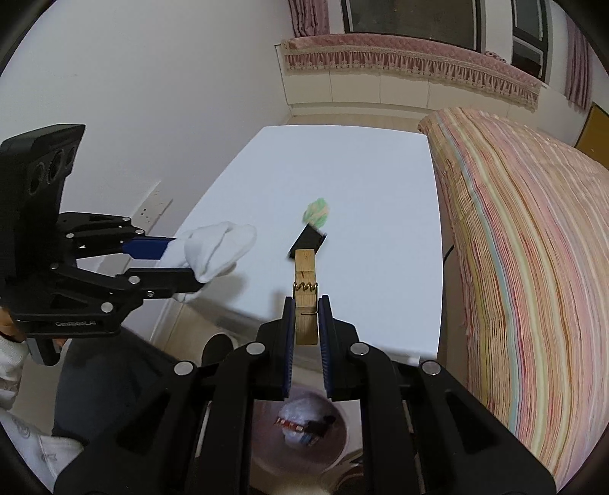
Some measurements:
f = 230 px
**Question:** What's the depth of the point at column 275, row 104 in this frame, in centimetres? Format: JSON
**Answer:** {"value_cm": 133.4}

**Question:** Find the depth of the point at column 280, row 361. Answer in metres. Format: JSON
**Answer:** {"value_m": 0.077}

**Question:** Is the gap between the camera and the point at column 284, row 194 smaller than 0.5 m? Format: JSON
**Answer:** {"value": true}

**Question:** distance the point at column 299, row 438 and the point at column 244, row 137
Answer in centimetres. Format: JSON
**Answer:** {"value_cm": 127.3}

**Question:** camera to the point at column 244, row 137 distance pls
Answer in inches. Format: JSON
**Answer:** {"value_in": 42.7}

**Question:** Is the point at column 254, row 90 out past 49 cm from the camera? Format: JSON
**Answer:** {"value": true}

